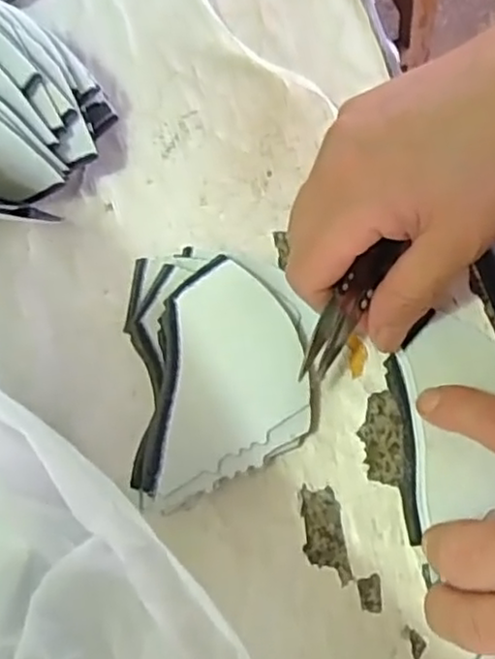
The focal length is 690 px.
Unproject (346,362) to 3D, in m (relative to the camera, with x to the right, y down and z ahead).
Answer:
(0.043, 0.014, 0.291)

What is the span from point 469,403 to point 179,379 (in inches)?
4.58

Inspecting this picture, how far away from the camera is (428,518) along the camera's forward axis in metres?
0.268

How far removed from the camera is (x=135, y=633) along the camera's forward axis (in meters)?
0.192

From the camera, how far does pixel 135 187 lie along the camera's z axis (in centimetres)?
33.1

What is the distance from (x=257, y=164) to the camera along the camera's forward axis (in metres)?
0.325

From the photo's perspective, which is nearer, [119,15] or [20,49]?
[20,49]

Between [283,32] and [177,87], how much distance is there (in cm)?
6.0

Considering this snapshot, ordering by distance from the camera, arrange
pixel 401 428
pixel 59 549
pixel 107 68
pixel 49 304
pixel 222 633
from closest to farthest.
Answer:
pixel 222 633, pixel 59 549, pixel 401 428, pixel 49 304, pixel 107 68

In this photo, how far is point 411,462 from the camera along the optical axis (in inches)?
10.90

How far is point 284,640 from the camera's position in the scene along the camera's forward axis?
0.877 ft

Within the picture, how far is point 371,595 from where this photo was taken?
0.875ft

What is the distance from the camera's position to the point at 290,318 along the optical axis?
291 millimetres

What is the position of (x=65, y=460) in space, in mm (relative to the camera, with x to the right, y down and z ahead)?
(-53, 39, 212)

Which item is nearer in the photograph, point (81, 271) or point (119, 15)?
point (81, 271)

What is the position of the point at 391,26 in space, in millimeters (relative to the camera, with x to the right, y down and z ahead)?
(265, -553, 1214)

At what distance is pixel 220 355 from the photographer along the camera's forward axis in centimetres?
28.7

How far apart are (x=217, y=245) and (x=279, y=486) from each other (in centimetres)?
11.1

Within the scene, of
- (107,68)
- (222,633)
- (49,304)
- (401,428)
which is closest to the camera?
(222,633)

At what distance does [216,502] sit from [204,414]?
0.036 meters

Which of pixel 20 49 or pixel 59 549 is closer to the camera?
pixel 59 549

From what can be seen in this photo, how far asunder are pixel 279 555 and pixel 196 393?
0.072 m

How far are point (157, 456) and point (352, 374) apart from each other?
8.7cm
